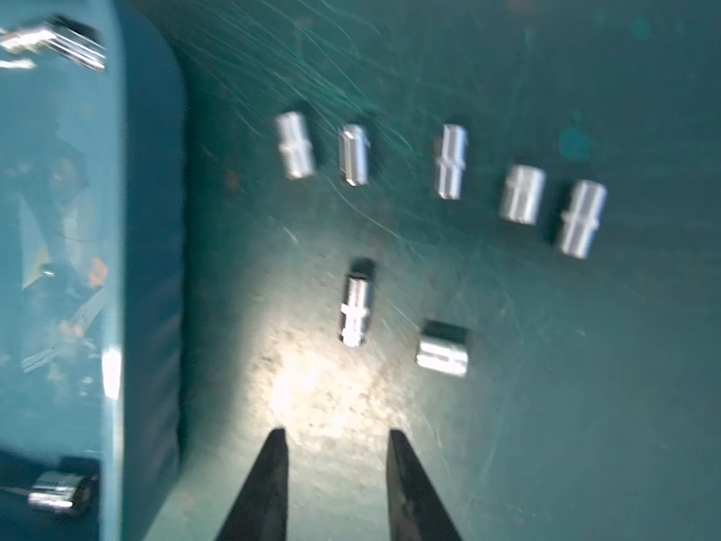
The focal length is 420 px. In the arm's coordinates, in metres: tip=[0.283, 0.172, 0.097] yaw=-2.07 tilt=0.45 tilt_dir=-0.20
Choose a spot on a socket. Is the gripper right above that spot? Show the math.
Socket: at (59, 492)
Spot straight below the gripper: (355, 349)
Offset right in the picture ≈ -0.138 m
Offset up in the picture ≈ -0.067 m
Picture right, in the arm's axes = (cos(yaw), sin(yaw)) = (cos(-2.07), sin(-2.07)) = (-0.479, -0.878)
Picture up, in the arm's axes = (-sin(yaw), cos(yaw)) = (0.878, -0.479)
Move = offset right × picture right + offset up × picture up = -0.138 × (-0.479, -0.878) + (-0.067) × (0.878, -0.479) = (0.007, 0.153) m
Target = tip + move = (0.283, 0.172) + (0.007, 0.153) = (0.290, 0.325) m
Length of the move = √(0.007² + 0.153²) = 0.153 m
Lined up (within 0.02 m)? 0.153 ≥ 0.02, so no
